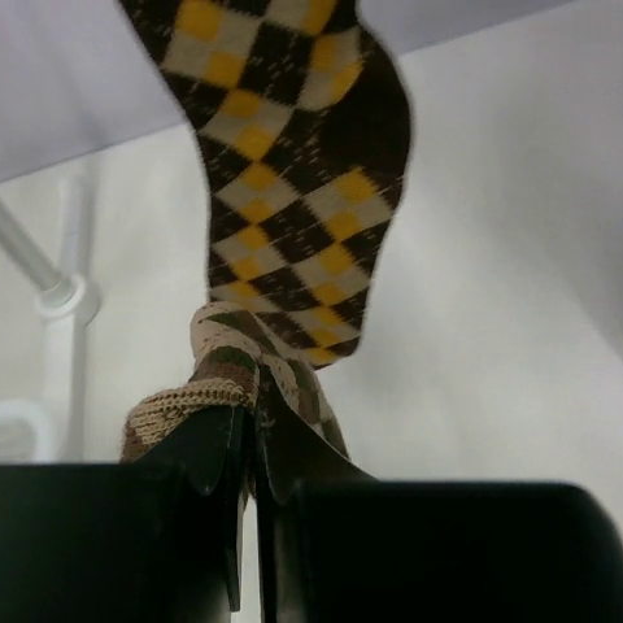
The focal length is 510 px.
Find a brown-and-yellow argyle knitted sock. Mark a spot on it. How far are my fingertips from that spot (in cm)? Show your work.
Where the fingertips would meet: pixel (247, 377), depth ≈ 14.9 cm
Brown-and-yellow argyle knitted sock: pixel (293, 100), depth ≈ 17.3 cm
Forward = object depth - fingertip depth = 17.3 - 14.9 = 2.4 cm
Right of the fingertips ≈ 1.6 cm
Down from the fingertips ≈ -9.2 cm
Distance = √(forward² + right² + down²) = √(2.4² + 1.6² + (-9.2)²) = 9.6 cm
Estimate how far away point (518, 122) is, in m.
0.481
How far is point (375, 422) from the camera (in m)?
0.350
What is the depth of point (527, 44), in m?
0.546
